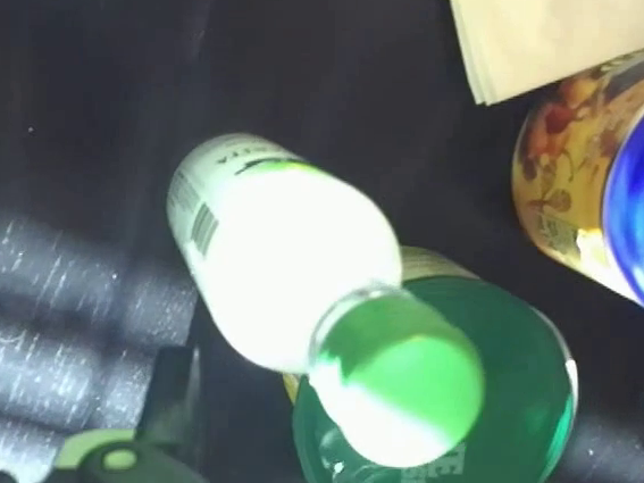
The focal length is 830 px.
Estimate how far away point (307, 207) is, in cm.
18.4
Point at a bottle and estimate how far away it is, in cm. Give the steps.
Location: (282, 235)
Edges: (242, 355), (399, 247)
Span in pixels = √((399 - 242)² + (355 - 247)²) = 191 px
True span ≈ 4.2 cm
Distance = focal length · true span / span in pixels = 830 · 4.2 / 191 = 18.3 cm
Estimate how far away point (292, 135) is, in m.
0.287
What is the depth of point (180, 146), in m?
0.280
